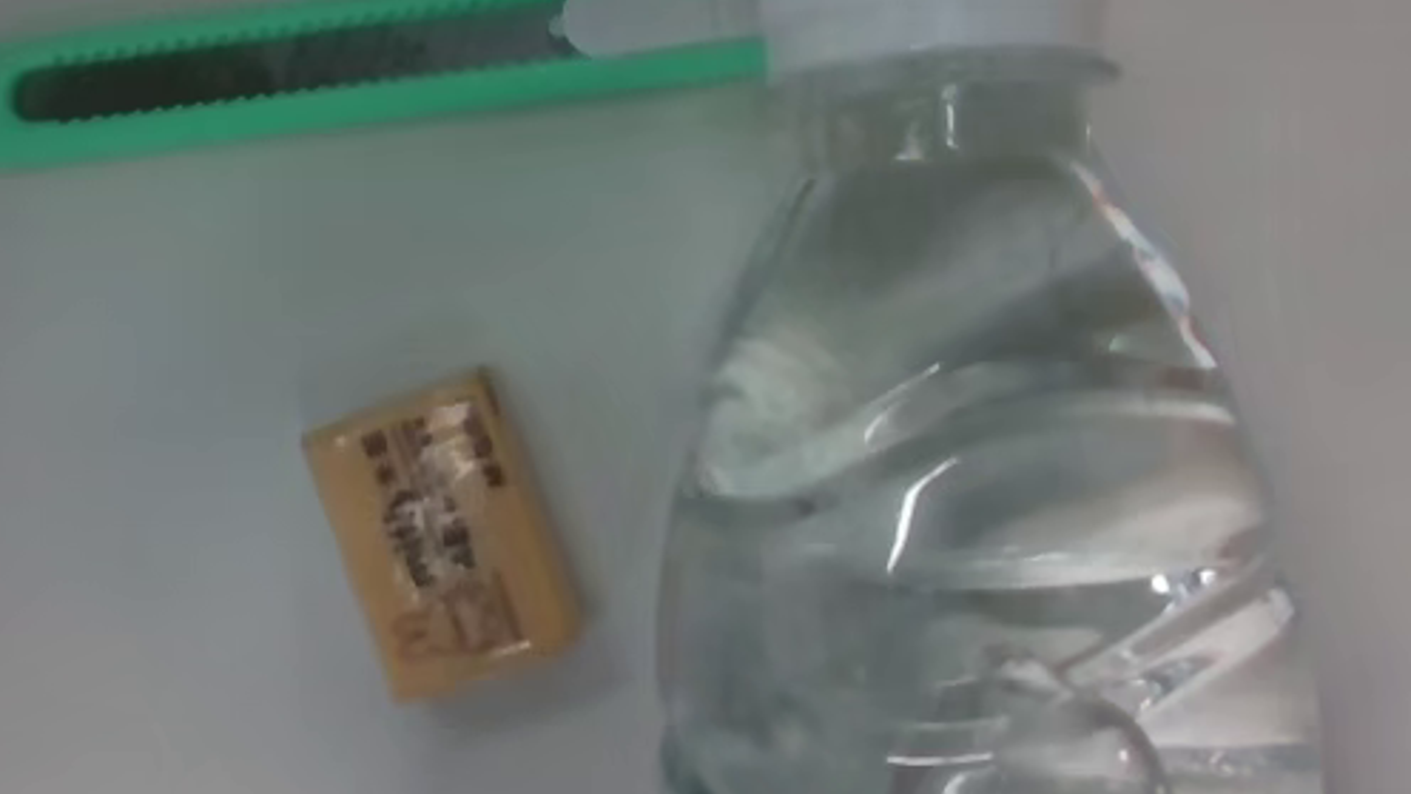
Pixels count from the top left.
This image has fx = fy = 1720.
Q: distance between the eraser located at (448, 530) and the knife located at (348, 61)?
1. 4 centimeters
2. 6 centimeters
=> 2
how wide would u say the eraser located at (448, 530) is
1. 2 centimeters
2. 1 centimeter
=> 1
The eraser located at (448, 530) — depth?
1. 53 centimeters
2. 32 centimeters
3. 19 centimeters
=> 3
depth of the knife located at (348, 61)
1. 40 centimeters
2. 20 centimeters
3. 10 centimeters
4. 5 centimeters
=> 2
